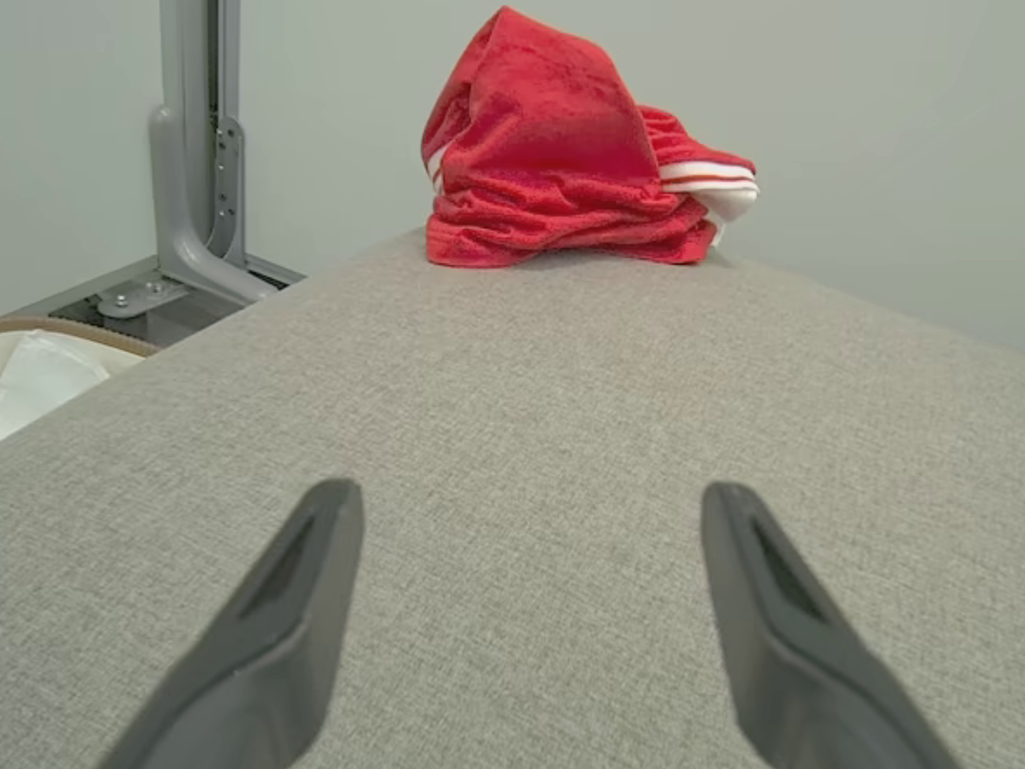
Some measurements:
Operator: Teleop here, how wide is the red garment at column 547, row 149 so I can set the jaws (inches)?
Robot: roughly 4.0 in
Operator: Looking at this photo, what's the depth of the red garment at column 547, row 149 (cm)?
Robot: 43.4 cm, roughly.
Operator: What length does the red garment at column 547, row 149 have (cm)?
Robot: Approximately 15.0 cm.
